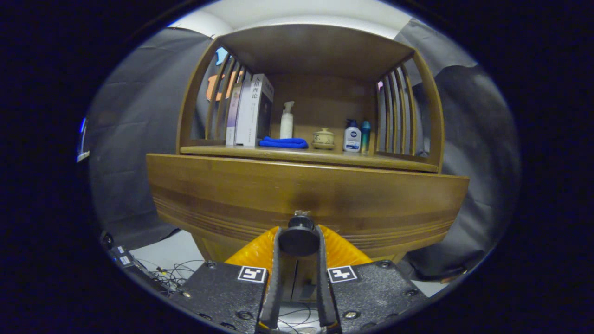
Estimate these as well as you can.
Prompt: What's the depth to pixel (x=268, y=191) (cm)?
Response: roughly 14.2cm

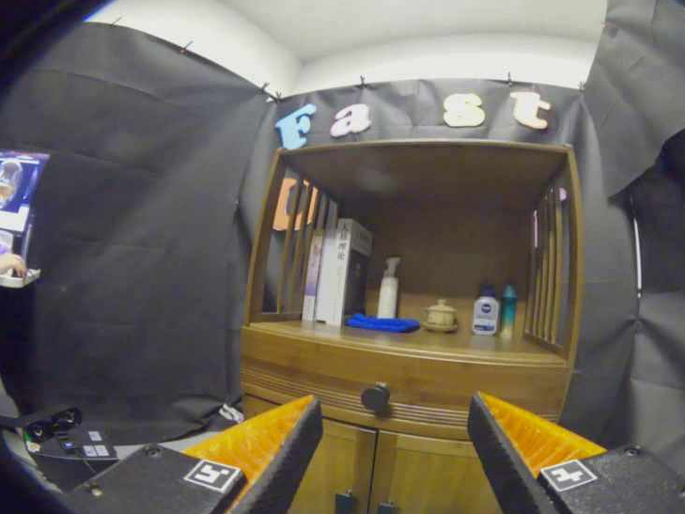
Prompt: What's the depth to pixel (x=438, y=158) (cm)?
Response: roughly 52.0cm

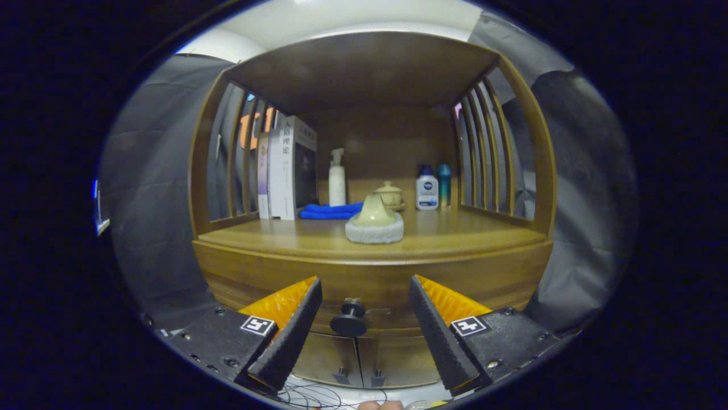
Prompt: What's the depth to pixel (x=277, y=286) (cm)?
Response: roughly 17.9cm

